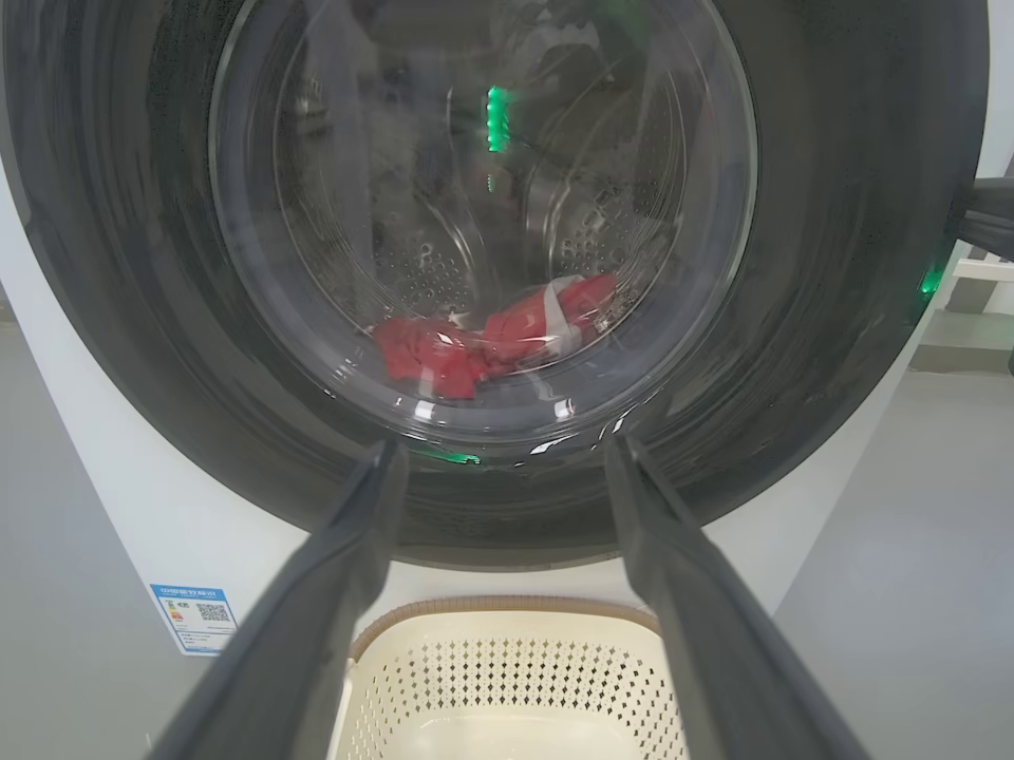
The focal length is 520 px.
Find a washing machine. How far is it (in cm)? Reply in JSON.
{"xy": [489, 230], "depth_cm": 37.6}
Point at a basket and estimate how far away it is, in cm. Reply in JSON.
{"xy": [522, 677], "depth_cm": 50.5}
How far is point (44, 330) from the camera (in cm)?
31.9
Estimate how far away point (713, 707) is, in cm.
5.5
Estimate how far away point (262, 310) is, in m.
0.332
